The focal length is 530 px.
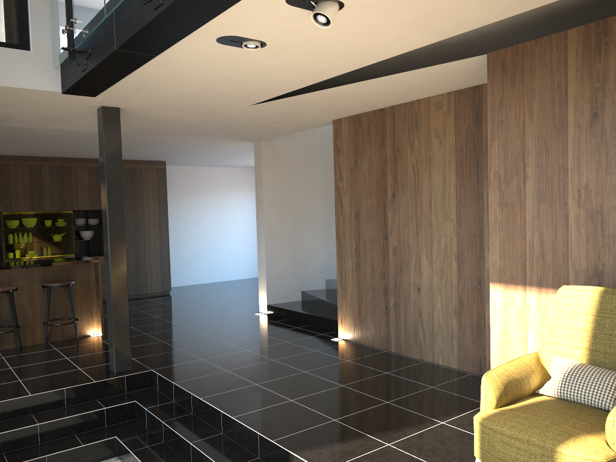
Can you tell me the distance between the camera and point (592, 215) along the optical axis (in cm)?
333

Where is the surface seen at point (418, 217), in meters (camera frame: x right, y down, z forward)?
(1.14, -0.22, 5.51)

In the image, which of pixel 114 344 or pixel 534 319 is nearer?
pixel 534 319

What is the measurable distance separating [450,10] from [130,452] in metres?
4.08

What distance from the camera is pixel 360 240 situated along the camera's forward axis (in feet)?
20.4

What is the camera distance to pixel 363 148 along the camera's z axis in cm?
611

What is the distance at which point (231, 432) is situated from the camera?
13.7ft

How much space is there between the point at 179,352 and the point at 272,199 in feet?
9.90

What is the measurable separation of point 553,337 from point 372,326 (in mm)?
3018

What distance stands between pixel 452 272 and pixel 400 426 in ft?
6.01

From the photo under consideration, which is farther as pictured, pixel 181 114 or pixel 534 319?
pixel 181 114

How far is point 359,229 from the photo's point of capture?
20.5ft

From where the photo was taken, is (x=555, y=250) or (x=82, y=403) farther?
(x=82, y=403)

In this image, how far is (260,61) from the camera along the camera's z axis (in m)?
3.89

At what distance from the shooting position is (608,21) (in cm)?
319

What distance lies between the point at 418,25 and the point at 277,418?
9.72 feet

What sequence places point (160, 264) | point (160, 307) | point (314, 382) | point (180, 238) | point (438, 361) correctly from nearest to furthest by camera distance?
point (314, 382) → point (438, 361) → point (160, 307) → point (160, 264) → point (180, 238)

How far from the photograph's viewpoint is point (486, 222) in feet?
16.0

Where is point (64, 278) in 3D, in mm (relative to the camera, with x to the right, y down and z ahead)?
(-3186, 530, 6984)

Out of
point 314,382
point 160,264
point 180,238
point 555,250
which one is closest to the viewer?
point 555,250

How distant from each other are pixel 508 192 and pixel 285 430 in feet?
7.68

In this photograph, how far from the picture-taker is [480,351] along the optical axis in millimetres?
4991

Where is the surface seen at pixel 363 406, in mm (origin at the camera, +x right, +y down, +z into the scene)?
(450, 1360, 4316)
